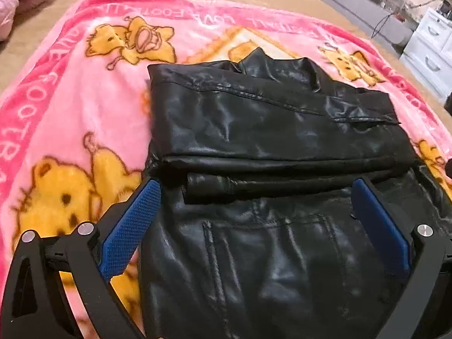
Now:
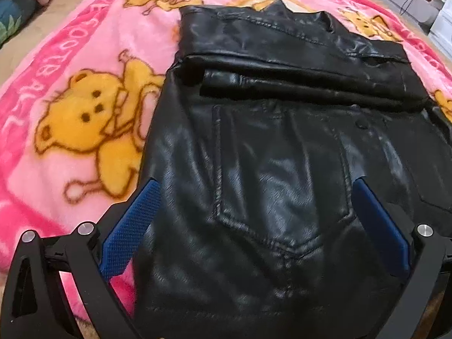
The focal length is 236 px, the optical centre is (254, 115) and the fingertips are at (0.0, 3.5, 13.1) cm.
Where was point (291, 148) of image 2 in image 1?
[290, 262]
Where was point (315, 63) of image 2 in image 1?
[307, 148]
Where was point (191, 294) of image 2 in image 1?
out of view
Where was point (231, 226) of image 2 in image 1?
out of view
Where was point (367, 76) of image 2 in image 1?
[360, 152]
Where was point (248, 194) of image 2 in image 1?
[253, 318]
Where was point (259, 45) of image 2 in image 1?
[246, 131]
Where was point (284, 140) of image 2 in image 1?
[282, 255]
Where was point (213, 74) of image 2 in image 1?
[197, 179]
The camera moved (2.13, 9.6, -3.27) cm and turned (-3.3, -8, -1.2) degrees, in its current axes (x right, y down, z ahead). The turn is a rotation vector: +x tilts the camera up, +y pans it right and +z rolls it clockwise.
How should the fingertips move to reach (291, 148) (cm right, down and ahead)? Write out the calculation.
Match in image 1: (290, 262)
Lens distortion: too large to triangulate
Estimated depth ≈ 21.9 cm
Right of the camera ≈ 3.6 cm
Down from the camera ≈ 3.1 cm
From the fingertips = (right, down, depth) - fingertips = (3.6, 3.1, 21.9) - (0.0, 3.5, 13.1) = (3.6, -0.4, 8.8) cm
If I closed now, would that point be between the fingertips? no
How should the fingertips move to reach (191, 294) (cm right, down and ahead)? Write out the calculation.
Match in image 1: out of view, so can't triangulate
Estimated depth ≈ 12.1 cm
Right of the camera ≈ -4.2 cm
Down from the camera ≈ 12.0 cm
From the fingertips = (right, down, depth) - fingertips = (-4.2, 12.0, 12.1) - (0.0, 3.5, 13.1) = (-4.2, 8.5, -1.0) cm
If I closed now, would that point be between the fingertips? no
